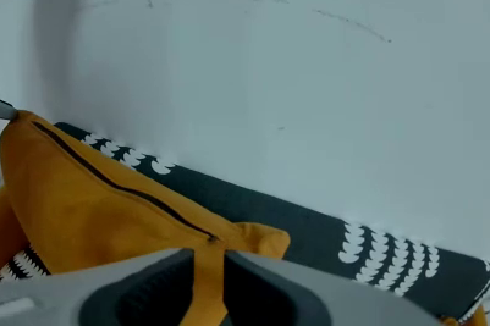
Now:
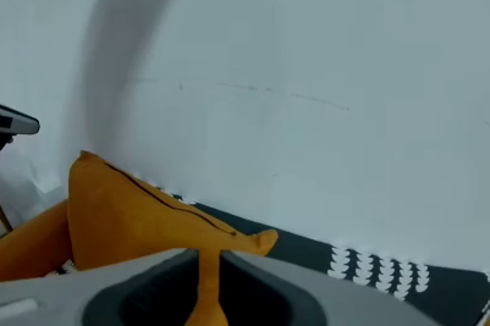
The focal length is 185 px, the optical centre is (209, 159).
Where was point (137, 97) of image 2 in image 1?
[94, 25]
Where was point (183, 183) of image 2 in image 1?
[157, 140]
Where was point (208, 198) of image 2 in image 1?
[189, 158]
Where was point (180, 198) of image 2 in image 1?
[154, 161]
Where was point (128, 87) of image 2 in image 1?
[84, 14]
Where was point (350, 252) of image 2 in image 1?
[364, 230]
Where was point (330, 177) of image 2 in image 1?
[357, 134]
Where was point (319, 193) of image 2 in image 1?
[339, 155]
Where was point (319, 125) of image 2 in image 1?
[351, 57]
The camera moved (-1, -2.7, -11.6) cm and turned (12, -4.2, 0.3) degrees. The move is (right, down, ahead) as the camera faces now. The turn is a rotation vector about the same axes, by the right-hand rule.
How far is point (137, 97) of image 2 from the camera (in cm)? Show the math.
In image 1: (94, 25)
Lens distortion: too large to triangulate
Estimated depth ~ 44.8 cm
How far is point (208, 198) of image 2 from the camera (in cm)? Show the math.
In image 1: (189, 158)
Lens distortion: small
Without the rotation = (189, 158) rotated by (-12, 4.2, -0.3) degrees = (203, 197)
Shift in x = 203 - 208 = -5 px, too small to triangulate
Estimated depth ~ 46.5 cm
